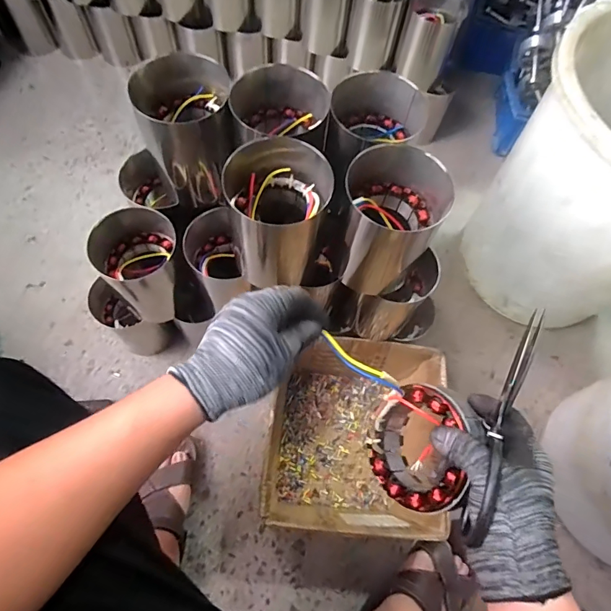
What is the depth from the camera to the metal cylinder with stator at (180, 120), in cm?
59.7
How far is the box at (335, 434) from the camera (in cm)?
76.0
